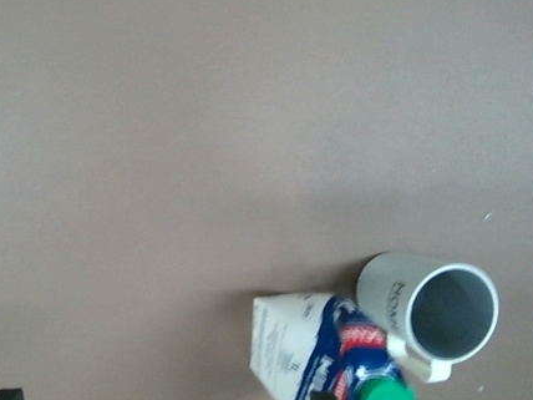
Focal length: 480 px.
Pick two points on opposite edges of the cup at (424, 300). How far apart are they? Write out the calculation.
Real size: about 11.5 cm
Edges: (380, 256), (476, 352)
Size in the image = sqrt((476 - 380)^2 + (352 - 256)^2) = 136 px
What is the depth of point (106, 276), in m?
0.448
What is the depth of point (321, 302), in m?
0.372
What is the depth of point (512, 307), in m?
0.507
